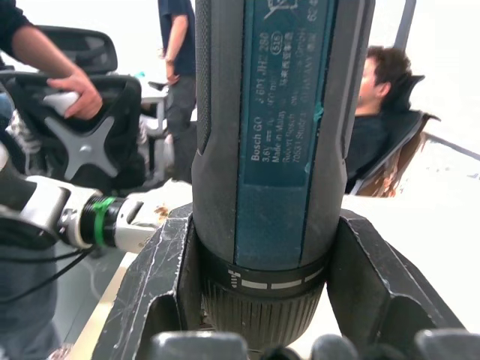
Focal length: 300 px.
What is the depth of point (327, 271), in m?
0.081
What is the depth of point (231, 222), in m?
0.066
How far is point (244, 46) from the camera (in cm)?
5.5
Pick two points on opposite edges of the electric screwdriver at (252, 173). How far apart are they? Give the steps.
True span ≈ 3.5 cm
Edge pixels: (192, 172), (345, 176)
Span in the image = √((345 - 192)² + (176 - 172)²) = 153 px
